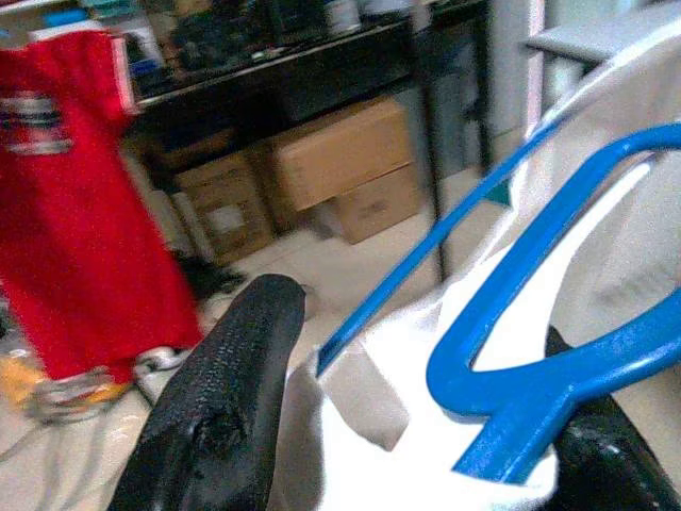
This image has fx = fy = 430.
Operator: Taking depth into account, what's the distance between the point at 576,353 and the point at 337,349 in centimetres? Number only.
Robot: 6.3
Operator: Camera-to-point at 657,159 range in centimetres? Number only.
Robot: 9.9
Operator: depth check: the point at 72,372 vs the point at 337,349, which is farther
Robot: point at 72,372
